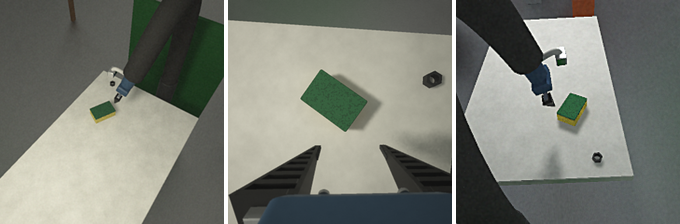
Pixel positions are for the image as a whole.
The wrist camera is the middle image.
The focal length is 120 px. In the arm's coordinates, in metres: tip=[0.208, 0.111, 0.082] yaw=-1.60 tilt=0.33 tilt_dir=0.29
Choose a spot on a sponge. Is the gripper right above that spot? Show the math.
Sponge: at (333, 100)
Going straight down, the gripper lands at: (351, 131)
Offset right in the picture ~ -0.030 m
Offset up in the picture ~ 0.056 m
Picture right, in the arm's axes = (cos(yaw), sin(yaw)) = (cos(-1.60), sin(-1.60)) = (-0.029, -1.000)
Picture up, in the arm's axes = (-sin(yaw), cos(yaw)) = (1.000, -0.029)
Move = offset right * picture right + offset up * picture up = -0.030 * (-0.029, -1.000) + 0.056 * (1.000, -0.029) = (0.057, 0.028) m
Goal = tip + move = (0.208, 0.111) + (0.057, 0.028) = (0.265, 0.139) m
Distance to move = sqrt(0.057**2 + 0.028**2) = 0.064 m
Lined up (within 0.02 m)? 0.064 >= 0.02, so no
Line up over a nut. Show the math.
Nut: at (436, 78)
Going straight down, the gripper lands at: (351, 131)
Offset right in the picture ~ 0.157 m
Offset up in the picture ~ 0.100 m
Picture right, in the arm's axes = (cos(yaw), sin(yaw)) = (cos(-1.60), sin(-1.60)) = (-0.029, -1.000)
Picture up, in the arm's axes = (-sin(yaw), cos(yaw)) = (1.000, -0.029)
Move = offset right * picture right + offset up * picture up = 0.157 * (-0.029, -1.000) + 0.100 * (1.000, -0.029) = (0.095, -0.160) m
Goal = tip + move = (0.208, 0.111) + (0.095, -0.160) = (0.303, -0.049) m
Distance to move = sqrt(0.095**2 + (-0.160)**2) = 0.186 m
Lined up already (within 0.02 m)? 0.186 >= 0.02, so no
